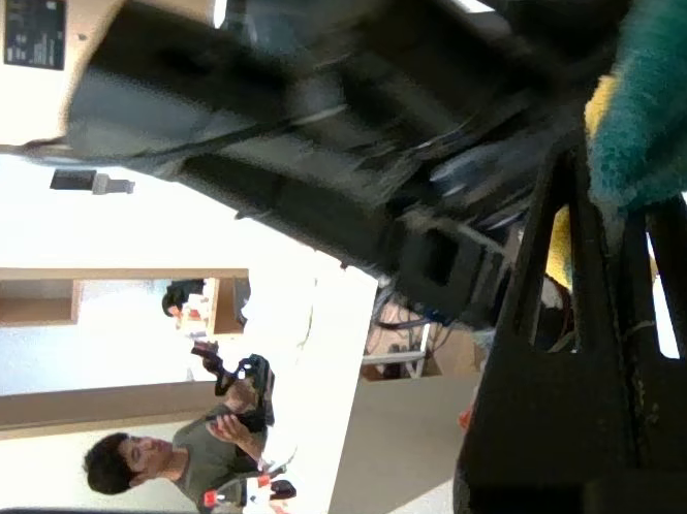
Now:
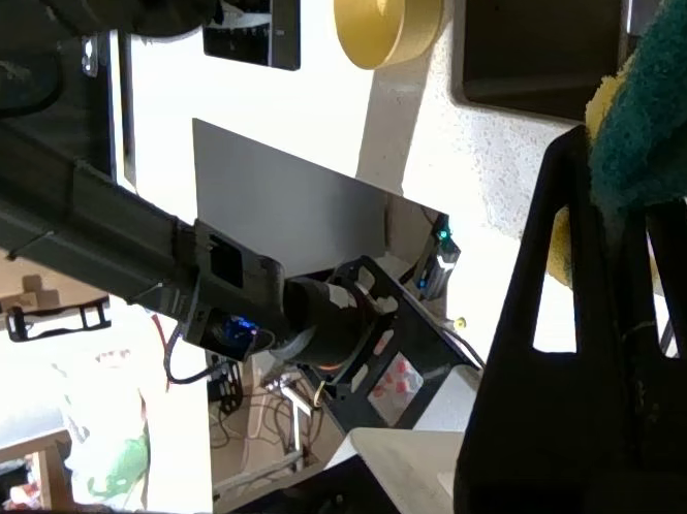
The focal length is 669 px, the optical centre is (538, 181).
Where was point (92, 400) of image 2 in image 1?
[274, 266]
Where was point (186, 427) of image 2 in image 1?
[346, 322]
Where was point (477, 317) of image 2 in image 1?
hidden
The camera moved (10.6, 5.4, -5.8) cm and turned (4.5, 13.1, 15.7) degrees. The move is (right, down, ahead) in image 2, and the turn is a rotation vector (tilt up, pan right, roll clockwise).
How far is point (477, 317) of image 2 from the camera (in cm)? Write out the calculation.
Same point in image 1: hidden, so can't triangulate
Depth ≈ 197.2 cm
